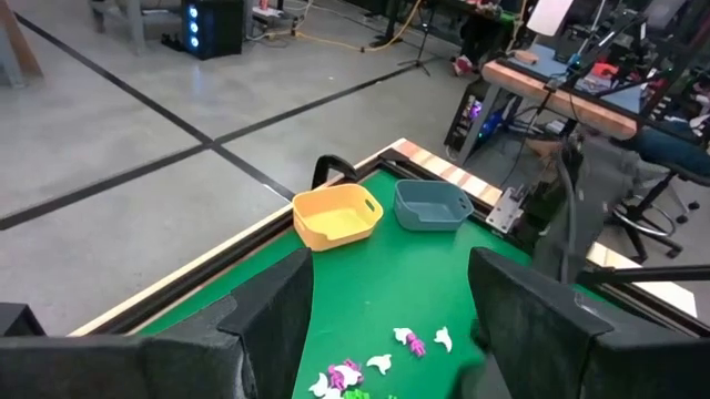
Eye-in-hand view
- What's the biggest dimension of the yellow bin @ <338, 210>? Roughly is fine.
- Approx. 0.17 meters
- How much distance separates the camera from the yellow bin @ <338, 210>? Roughly is fine.
- Approx. 0.72 meters
